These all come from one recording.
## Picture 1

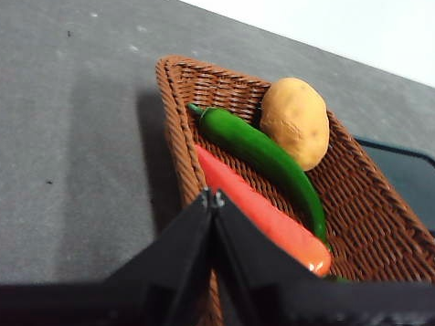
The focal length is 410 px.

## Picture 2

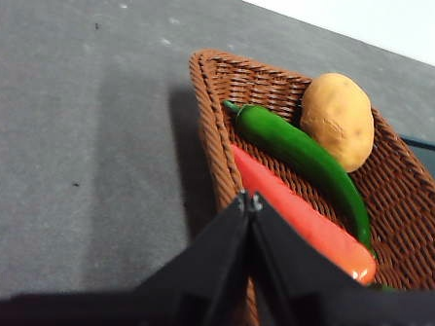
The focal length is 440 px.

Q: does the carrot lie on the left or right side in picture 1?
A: right
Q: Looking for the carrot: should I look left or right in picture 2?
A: right
